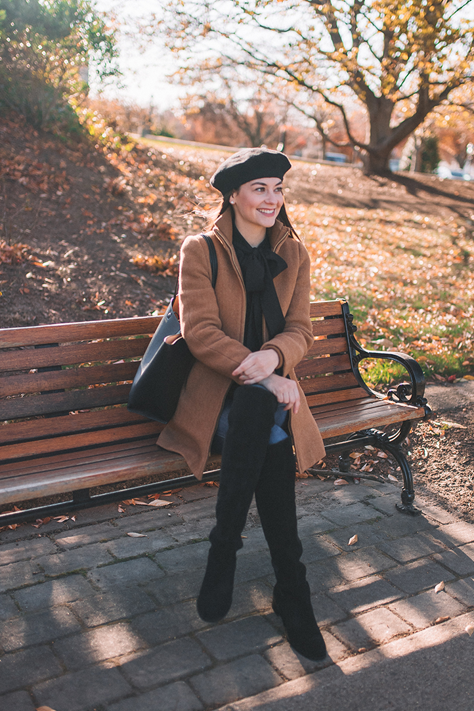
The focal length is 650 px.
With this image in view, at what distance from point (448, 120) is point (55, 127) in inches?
468

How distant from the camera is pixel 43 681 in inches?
88.0

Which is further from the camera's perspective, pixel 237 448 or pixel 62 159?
pixel 62 159

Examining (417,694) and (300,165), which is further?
(300,165)

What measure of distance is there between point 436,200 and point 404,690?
13774mm

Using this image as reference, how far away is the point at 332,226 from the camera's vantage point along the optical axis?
1105cm

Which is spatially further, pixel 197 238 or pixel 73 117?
pixel 73 117

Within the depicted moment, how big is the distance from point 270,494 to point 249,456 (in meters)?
0.21

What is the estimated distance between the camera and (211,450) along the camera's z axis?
289 cm

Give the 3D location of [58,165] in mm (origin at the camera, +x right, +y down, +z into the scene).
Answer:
(-2451, -2610, 8959)

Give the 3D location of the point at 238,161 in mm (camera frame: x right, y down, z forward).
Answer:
(7, -855, 2869)

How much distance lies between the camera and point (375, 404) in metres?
3.79

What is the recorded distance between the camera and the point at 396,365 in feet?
17.5

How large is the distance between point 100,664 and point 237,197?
1.98 meters

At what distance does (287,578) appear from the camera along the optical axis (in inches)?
97.0

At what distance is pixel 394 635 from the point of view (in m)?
2.56

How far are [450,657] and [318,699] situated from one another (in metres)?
0.59

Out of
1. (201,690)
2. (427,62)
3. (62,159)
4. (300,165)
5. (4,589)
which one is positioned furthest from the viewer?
(300,165)

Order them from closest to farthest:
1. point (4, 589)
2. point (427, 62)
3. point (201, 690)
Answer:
point (201, 690) < point (4, 589) < point (427, 62)

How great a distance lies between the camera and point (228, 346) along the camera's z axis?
8.89ft

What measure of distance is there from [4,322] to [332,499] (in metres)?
2.89

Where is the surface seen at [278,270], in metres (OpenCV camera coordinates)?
(0.19, -0.39, 2.98)

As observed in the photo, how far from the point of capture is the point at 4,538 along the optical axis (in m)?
3.17
